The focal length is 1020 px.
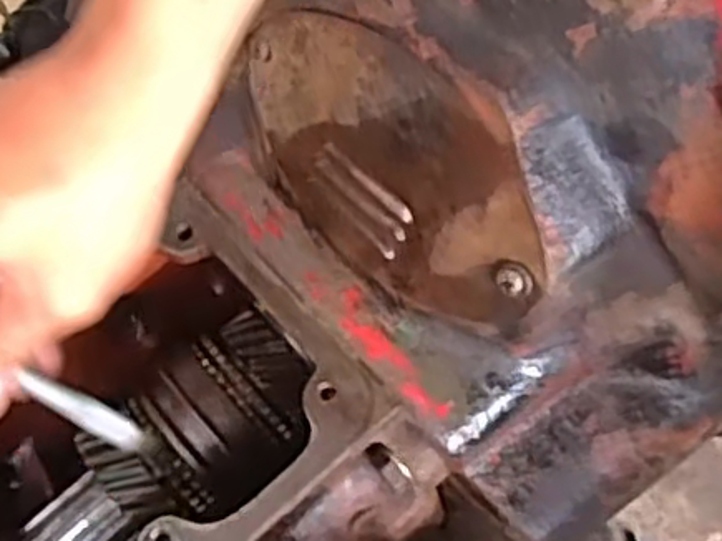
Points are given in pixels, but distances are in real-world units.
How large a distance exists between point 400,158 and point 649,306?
0.346 feet

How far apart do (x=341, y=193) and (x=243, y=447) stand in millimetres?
122

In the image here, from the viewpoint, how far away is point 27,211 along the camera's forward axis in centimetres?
30.5

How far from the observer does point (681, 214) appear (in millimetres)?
353

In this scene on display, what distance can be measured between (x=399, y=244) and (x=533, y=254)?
2.38 inches

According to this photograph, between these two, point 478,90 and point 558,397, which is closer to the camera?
point 478,90

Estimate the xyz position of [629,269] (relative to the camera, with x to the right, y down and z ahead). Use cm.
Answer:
(9.5, -0.1, 38.2)

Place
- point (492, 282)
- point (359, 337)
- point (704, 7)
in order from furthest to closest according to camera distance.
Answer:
point (359, 337) > point (492, 282) > point (704, 7)

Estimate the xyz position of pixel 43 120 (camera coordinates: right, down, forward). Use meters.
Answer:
(-0.100, -0.047, 0.310)

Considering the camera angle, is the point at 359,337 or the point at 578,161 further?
the point at 359,337

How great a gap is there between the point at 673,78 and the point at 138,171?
175 millimetres

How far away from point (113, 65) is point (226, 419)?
0.19 metres

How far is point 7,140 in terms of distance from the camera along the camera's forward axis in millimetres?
308

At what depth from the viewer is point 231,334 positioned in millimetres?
466

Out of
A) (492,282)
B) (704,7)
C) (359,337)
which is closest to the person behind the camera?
(704,7)

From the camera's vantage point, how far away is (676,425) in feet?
1.39

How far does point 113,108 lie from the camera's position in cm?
31.0

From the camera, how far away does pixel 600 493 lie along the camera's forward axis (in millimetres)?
419

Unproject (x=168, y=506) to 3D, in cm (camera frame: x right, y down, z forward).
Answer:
(-8.3, 10.2, 43.6)

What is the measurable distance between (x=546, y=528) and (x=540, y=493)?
13 millimetres

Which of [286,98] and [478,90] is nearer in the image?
[478,90]

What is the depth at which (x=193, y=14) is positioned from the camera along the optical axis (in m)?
0.31

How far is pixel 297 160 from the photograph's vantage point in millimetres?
421
